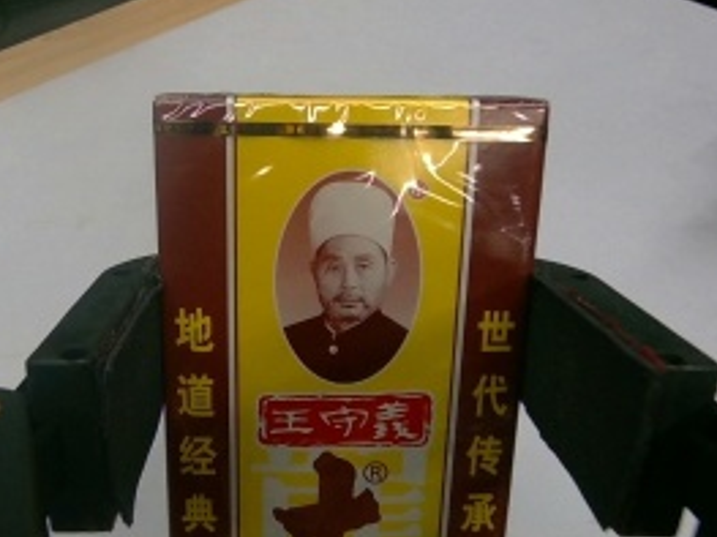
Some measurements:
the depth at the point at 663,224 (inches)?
The camera is 11.6 in from the point at 663,224.
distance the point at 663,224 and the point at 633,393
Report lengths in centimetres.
The distance is about 25.0 cm.
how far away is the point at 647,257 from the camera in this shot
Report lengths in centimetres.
It's about 28.0 cm away.
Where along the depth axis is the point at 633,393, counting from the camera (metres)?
It's roughly 0.071 m from the lens.
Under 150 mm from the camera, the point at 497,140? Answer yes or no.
yes
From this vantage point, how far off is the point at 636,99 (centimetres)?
Looks like 35.5 cm.
